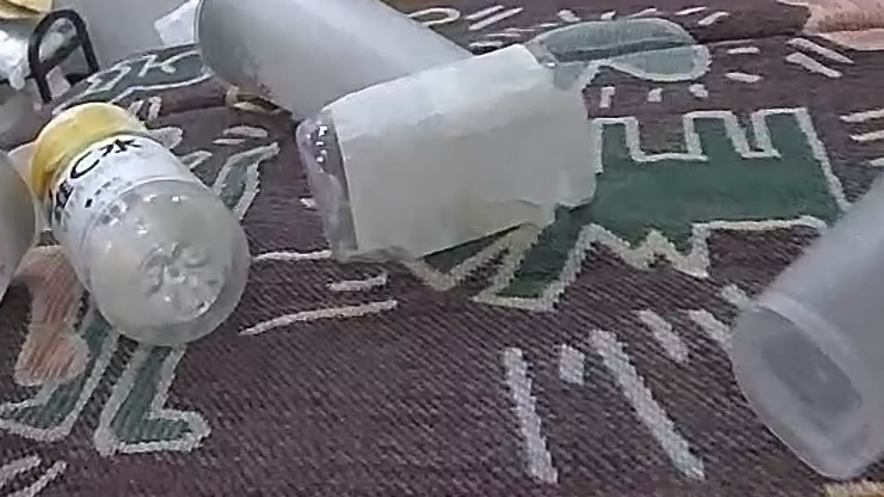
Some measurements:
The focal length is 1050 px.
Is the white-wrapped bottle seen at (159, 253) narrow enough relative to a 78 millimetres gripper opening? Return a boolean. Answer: true
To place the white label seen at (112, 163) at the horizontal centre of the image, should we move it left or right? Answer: right
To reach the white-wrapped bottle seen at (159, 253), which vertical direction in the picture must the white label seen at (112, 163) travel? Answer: down
